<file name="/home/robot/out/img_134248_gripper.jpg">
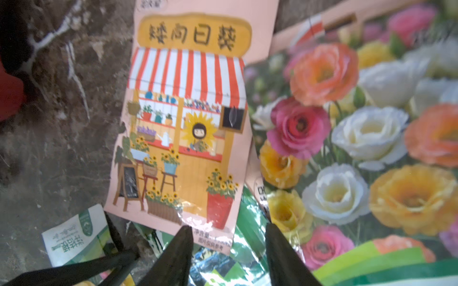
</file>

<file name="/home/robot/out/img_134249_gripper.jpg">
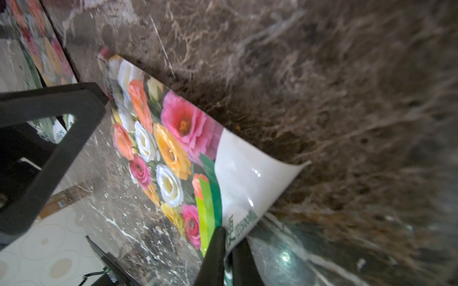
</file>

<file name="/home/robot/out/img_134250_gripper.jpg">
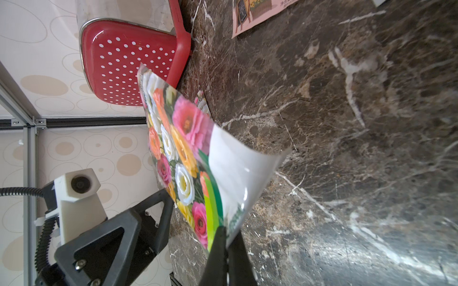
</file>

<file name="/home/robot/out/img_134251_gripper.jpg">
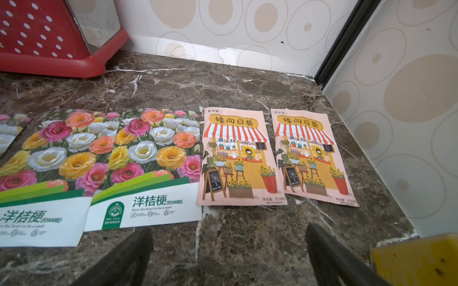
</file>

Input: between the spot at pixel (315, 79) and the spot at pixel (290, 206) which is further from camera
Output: the spot at pixel (315, 79)
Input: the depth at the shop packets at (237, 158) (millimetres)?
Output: approx. 239 millimeters
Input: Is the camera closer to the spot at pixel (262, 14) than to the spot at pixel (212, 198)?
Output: no
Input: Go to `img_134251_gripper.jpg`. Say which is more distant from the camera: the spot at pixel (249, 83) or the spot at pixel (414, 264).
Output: the spot at pixel (249, 83)
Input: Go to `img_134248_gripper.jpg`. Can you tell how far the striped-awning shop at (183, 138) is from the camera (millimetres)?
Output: approx. 122 millimeters
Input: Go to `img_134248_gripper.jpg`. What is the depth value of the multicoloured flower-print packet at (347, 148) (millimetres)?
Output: approx. 92 millimeters
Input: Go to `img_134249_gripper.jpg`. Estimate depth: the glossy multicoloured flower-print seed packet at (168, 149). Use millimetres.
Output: approx. 99 millimeters
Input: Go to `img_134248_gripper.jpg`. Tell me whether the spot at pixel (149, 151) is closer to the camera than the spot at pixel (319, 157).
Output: no
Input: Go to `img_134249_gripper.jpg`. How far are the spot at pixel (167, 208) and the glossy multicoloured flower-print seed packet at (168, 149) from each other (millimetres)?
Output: approx. 64 millimeters
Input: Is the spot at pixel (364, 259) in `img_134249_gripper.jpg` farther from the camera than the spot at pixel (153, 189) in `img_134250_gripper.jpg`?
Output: no
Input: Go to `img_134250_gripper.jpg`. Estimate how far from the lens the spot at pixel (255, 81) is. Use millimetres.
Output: approx. 221 millimeters
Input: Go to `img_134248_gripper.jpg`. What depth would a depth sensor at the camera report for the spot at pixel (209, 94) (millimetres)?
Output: approx. 115 millimeters
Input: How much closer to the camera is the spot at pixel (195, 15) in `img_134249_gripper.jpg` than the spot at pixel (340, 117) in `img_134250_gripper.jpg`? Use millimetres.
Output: 76 millimeters
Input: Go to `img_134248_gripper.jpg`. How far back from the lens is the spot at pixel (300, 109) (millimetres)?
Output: approx. 95 millimeters
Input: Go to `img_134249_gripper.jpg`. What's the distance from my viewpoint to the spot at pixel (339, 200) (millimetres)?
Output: approx. 62 millimeters
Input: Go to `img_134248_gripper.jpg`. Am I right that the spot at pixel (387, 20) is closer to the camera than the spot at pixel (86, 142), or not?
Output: yes
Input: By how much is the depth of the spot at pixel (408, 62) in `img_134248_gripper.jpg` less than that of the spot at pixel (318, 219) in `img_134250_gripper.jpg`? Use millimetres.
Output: 88 millimeters
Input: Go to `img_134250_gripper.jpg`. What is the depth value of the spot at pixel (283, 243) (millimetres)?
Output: approx. 209 millimeters
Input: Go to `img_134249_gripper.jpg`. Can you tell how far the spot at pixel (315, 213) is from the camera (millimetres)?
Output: approx. 69 millimeters
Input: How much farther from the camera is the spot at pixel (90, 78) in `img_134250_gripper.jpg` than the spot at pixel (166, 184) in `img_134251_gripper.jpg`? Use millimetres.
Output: 144 millimeters
